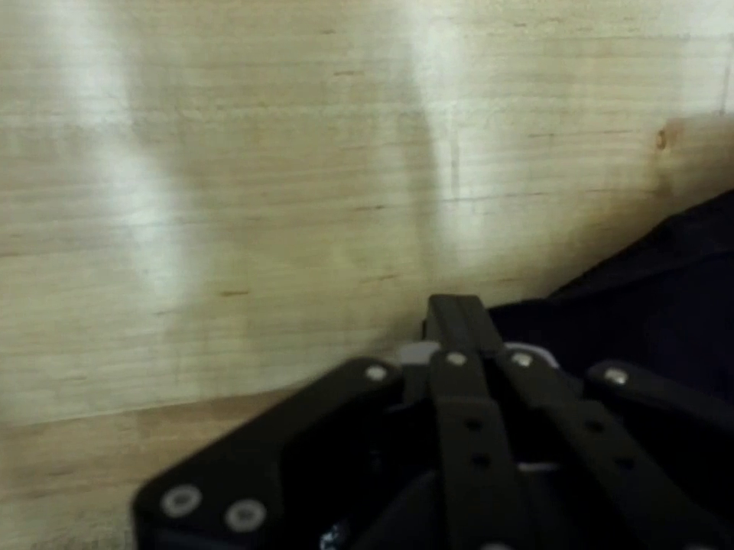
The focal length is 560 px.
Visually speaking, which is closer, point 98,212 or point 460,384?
point 460,384

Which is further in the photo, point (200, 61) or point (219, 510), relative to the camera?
point (200, 61)

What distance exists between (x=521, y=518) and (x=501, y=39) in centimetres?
14.3

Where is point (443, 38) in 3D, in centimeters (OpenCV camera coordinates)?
(2.3, -7.0, 16.7)

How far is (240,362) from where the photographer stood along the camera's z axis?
0.18m

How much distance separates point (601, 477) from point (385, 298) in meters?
0.10

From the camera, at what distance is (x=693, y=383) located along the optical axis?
0.18m

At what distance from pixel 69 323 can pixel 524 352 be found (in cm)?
12.9

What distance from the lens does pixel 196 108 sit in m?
0.16

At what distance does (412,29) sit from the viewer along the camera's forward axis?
16.5 centimetres

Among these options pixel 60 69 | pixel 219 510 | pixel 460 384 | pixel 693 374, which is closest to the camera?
pixel 219 510

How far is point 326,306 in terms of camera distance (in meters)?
0.18

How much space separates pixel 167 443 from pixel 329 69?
12.7cm

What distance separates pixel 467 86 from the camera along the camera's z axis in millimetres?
172

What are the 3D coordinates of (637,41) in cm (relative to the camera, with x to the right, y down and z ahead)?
(8.5, -7.4, 17.9)

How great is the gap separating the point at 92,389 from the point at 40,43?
0.326ft

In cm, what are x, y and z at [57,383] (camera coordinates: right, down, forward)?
(-9.4, 3.3, 16.8)

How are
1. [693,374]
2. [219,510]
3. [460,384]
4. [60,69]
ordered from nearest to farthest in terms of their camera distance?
[219,510], [460,384], [60,69], [693,374]

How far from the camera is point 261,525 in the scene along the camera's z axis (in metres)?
0.09

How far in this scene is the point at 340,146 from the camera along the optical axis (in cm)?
16.9

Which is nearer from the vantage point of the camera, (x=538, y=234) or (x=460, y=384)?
(x=460, y=384)

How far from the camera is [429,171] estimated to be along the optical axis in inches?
6.92

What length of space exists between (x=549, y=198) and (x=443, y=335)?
0.233 feet
